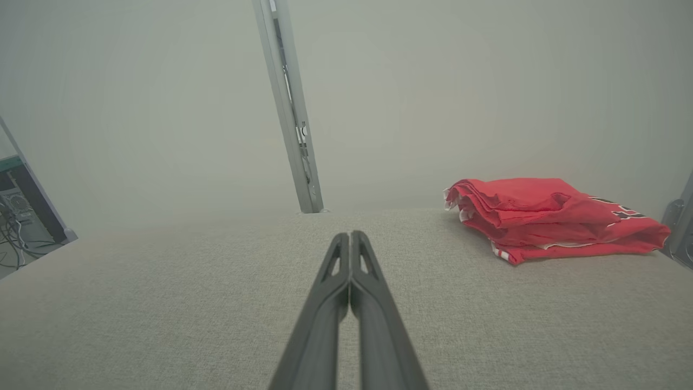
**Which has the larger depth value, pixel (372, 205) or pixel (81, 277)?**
pixel (372, 205)

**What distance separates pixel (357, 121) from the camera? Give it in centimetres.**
70

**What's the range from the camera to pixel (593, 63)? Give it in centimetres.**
55

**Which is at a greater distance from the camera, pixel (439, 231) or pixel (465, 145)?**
pixel (465, 145)

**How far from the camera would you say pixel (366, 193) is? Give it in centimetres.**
79

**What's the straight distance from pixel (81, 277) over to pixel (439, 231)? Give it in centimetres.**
55

